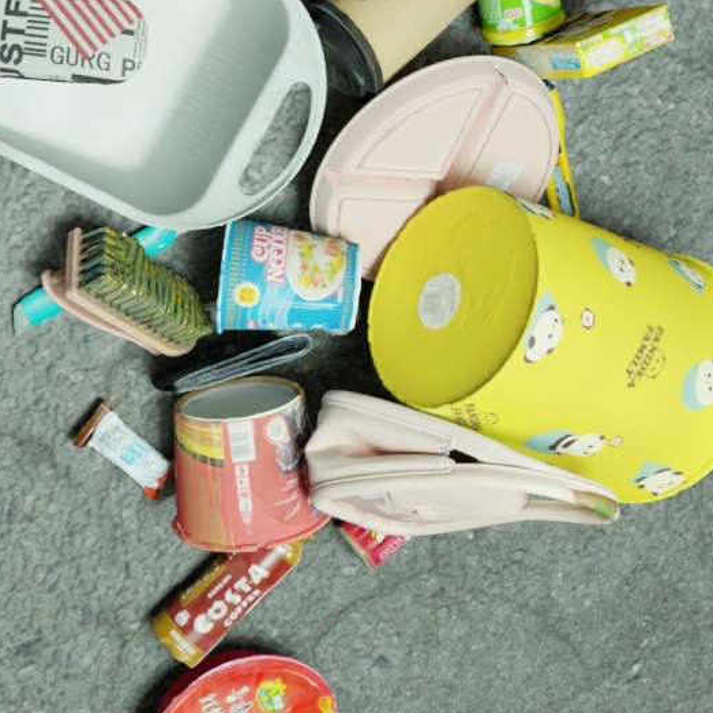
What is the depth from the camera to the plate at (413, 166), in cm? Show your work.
Opposite edges: (310, 221), (557, 109)
Physical size parallel to the image plane ~ 22.4 cm
Size in the image = sqrt((557 - 310)**2 + (221 - 109)**2) = 271 px
Focal length ~ 1250 px
Distance from the camera = focal length * physical size / size in the image = 1250 * 22.4 / 271 = 103.3 cm
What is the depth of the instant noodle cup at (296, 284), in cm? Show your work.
Opposite edges: (218, 279), (361, 279)
Physical size parallel to the image plane ~ 11.4 cm
Size in the image = 361 - 218 = 143 px
Distance from the camera = focal length * physical size / size in the image = 1250 * 11.4 / 143 = 99.7 cm
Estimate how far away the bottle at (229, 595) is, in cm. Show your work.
Opposite edges: (179, 662), (302, 539)
Physical size parallel to the image plane ~ 15.6 cm
Size in the image = sqrt((302 - 179)**2 + (662 - 539)**2) = 174 px
Distance from the camera = focal length * physical size / size in the image = 1250 * 15.6 / 174 = 112.1 cm
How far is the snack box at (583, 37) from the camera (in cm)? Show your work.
Opposite edges: (493, 51), (673, 35)
Physical size parallel to the image plane ~ 14.9 cm
Size in the image = sqrt((673 - 493)**2 + (51 - 35)**2) = 181 px
Distance from the camera = focal length * physical size / size in the image = 1250 * 14.9 / 181 = 102.9 cm
